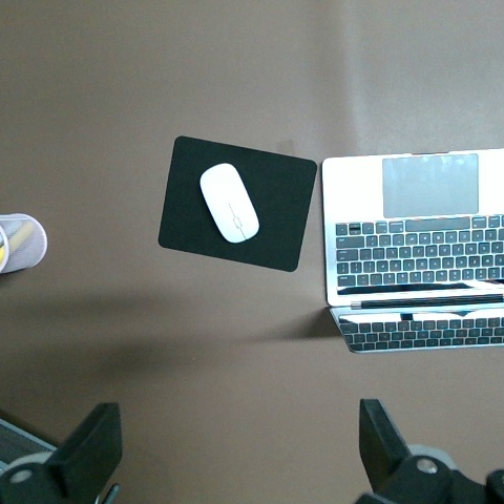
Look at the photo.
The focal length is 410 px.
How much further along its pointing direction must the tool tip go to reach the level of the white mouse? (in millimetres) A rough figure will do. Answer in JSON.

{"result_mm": 410}

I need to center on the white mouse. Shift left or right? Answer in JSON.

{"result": "left"}

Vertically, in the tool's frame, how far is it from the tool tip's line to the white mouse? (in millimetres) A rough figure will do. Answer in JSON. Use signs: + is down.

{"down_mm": -109}

